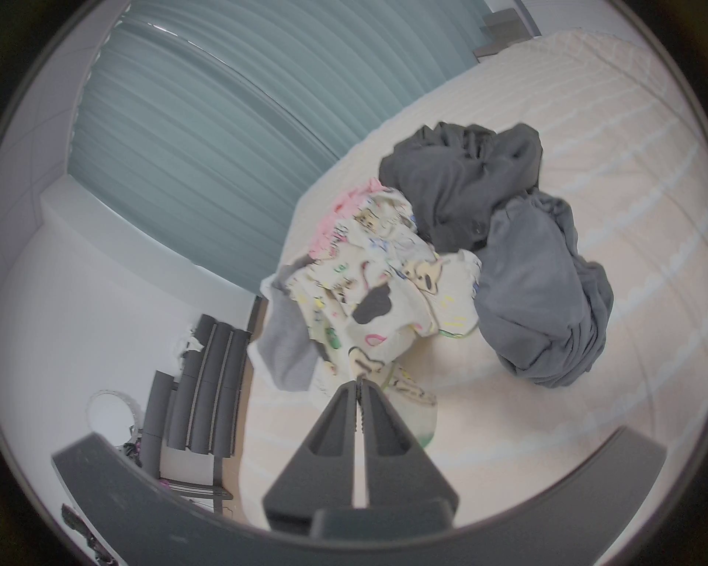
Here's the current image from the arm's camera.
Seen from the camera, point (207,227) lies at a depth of 1449 mm.
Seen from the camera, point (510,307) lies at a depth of 117 mm.
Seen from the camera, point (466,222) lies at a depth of 163 mm.
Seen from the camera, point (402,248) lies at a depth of 202 mm.
